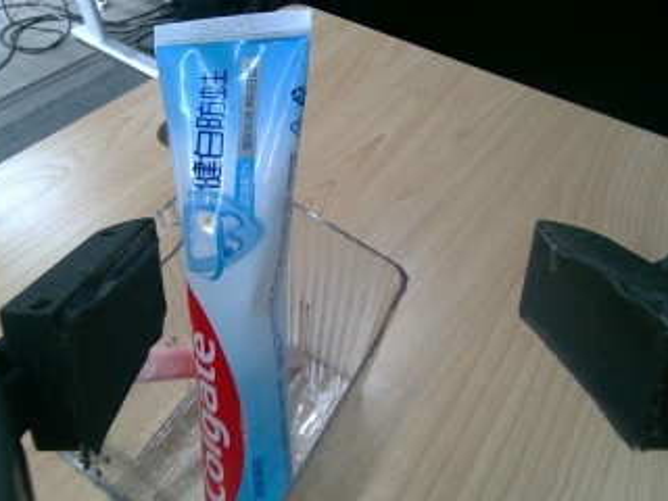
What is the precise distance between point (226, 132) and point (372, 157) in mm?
225

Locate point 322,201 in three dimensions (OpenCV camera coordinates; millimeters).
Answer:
(-9, -36, 332)

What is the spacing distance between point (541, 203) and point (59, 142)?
38.0cm

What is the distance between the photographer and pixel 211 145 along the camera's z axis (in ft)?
0.498

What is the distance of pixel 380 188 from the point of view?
343 mm

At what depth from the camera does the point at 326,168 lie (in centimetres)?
35.4

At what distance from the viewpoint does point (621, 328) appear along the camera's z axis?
7.4 cm

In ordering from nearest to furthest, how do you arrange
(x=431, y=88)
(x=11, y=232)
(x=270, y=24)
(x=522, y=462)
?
(x=270, y=24)
(x=522, y=462)
(x=11, y=232)
(x=431, y=88)

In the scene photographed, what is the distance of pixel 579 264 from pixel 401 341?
0.626ft

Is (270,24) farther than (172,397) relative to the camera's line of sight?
No

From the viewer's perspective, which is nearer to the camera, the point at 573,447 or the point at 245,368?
the point at 245,368

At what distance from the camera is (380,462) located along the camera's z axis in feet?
0.737

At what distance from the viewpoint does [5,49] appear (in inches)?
58.74

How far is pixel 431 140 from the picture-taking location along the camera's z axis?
380 millimetres

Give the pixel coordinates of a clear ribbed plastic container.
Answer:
(364, 303)

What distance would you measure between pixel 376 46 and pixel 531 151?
0.197 m

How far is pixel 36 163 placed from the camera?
34.0 centimetres

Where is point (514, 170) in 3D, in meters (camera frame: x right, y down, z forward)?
(0.142, -0.064, 0.364)
